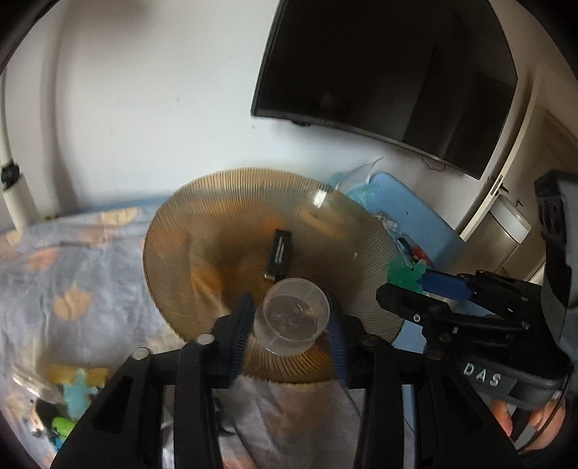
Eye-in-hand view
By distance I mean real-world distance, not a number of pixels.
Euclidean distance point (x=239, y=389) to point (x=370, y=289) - 17.0 centimetres.
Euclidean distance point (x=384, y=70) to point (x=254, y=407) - 40.1 centimetres.
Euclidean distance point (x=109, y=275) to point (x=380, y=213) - 48.4 centimetres.
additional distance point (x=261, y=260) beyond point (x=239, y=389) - 11.4 centimetres.
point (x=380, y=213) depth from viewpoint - 44.2 centimetres.
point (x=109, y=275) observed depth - 19.5 centimetres.
